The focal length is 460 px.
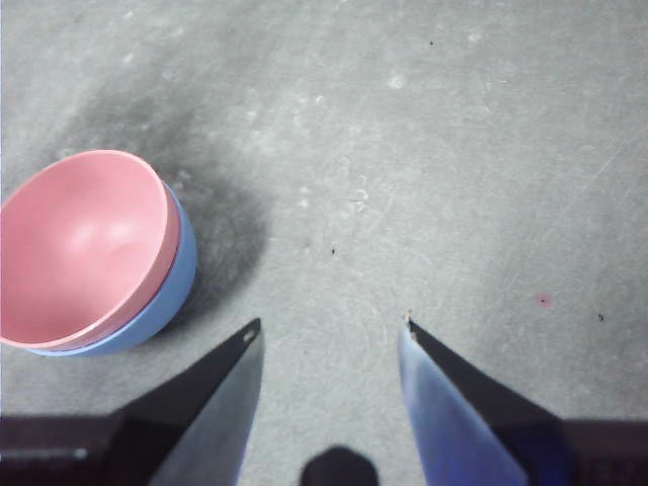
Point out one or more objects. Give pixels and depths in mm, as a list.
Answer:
- red bowl (82,244): 382 mm
- blue bowl (163,298): 296 mm

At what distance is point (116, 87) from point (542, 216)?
0.46 metres

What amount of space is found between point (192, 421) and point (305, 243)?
30.5 cm

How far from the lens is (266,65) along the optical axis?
0.48 meters

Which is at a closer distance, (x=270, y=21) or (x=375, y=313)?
(x=375, y=313)

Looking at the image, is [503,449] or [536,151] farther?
[536,151]

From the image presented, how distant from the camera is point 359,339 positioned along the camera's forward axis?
337 millimetres

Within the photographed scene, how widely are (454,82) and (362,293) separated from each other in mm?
221

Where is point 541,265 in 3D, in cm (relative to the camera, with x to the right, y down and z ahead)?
(15.2, 1.8, 33.4)

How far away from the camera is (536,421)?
0.08 m

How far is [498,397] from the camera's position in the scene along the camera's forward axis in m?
0.09

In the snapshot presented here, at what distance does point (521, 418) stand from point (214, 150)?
413 mm

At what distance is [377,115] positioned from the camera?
0.43m

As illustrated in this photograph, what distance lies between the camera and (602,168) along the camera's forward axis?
358 mm

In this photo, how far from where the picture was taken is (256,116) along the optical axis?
45.5 centimetres

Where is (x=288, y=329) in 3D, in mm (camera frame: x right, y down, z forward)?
(-34, 68, 352)

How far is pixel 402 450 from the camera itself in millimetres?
301

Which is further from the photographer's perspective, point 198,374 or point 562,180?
point 562,180
